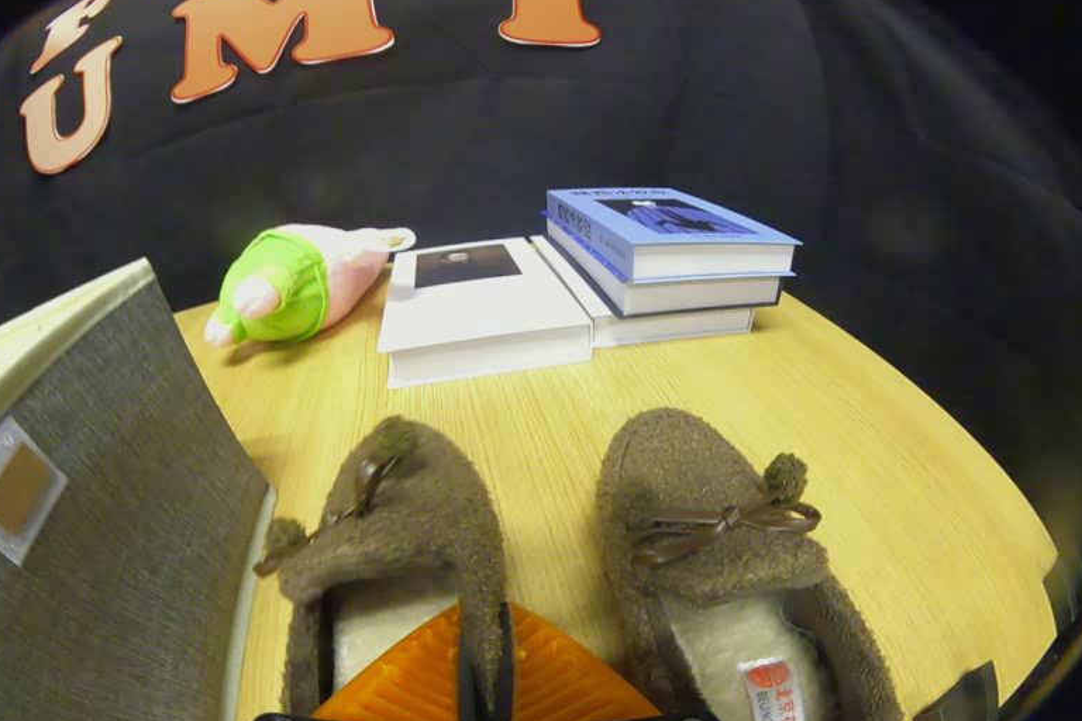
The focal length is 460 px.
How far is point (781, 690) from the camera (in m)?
0.10
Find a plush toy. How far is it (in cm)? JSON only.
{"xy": [305, 269], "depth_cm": 35.6}
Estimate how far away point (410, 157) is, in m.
0.57
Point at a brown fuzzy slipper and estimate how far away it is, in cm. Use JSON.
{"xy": [399, 558], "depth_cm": 13.2}
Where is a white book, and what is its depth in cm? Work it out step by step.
Pixel: (486, 316)
Endpoints: (382, 322), (572, 295)
Size in pixels = √((572 − 382)² + (322 − 295)²) = 192 px
Real size ≈ 16.2 cm
Depth = focal length × real size ÷ size in pixels = 460 × 16.2 ÷ 192 = 38.8 cm
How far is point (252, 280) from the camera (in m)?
0.33
